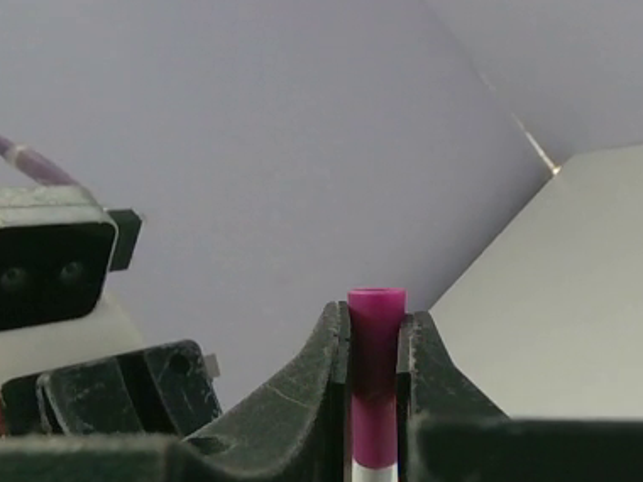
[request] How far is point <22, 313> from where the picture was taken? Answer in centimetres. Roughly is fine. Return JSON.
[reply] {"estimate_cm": 23}
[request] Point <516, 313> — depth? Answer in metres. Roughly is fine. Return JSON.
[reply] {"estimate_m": 0.66}
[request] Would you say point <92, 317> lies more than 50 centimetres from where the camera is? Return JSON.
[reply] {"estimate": false}
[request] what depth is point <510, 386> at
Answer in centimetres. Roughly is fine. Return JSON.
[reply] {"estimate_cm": 57}
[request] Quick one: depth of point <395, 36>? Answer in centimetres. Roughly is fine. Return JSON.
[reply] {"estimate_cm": 85}
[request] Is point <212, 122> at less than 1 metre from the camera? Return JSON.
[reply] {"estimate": true}
